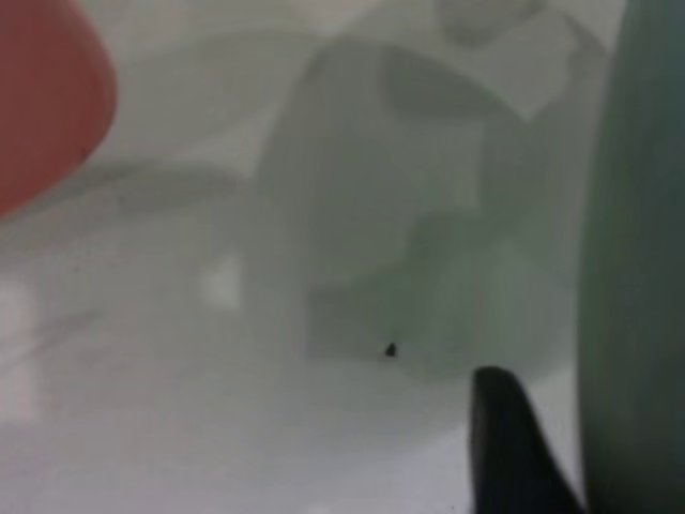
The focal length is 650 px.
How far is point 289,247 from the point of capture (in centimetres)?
21.2

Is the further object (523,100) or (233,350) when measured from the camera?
(523,100)

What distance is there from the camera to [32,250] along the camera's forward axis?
182 millimetres

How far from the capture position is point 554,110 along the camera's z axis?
25.8 centimetres

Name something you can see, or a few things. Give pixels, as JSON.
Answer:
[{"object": "plate", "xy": [643, 268]}]

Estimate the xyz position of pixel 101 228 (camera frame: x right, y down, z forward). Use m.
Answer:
(-0.071, -0.010, 0.189)

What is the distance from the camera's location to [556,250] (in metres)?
0.258

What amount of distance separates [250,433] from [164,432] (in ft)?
0.087

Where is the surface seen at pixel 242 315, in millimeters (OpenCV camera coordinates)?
(-34, 16, 206)

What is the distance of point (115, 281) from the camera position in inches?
7.51

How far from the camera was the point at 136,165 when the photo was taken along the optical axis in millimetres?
194

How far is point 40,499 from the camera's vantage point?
182mm

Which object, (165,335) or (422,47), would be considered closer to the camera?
(165,335)

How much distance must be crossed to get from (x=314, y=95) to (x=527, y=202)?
9.3 cm

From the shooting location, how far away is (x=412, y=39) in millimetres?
232

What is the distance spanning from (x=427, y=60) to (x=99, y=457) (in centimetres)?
16.8

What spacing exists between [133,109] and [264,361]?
0.282 feet
